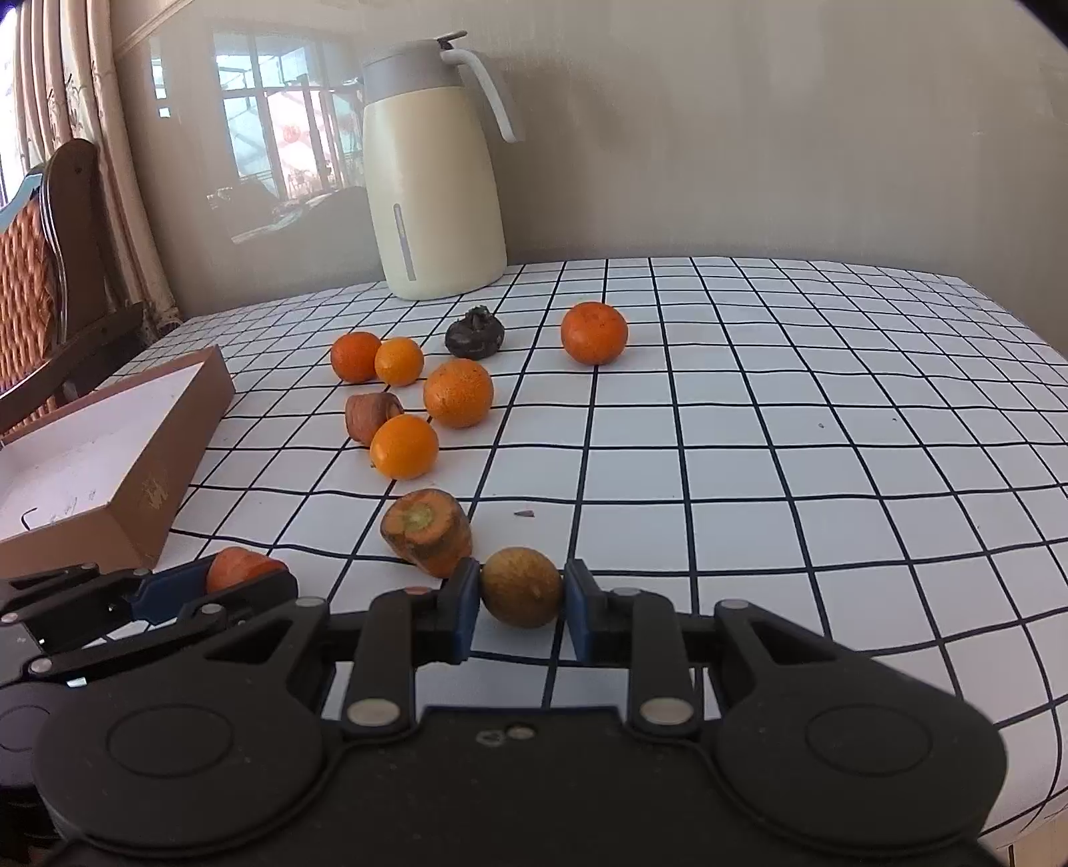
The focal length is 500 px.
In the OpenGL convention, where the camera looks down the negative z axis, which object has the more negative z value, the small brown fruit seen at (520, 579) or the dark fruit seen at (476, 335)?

The dark fruit

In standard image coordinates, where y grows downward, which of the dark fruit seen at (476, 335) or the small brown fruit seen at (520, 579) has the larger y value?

The small brown fruit

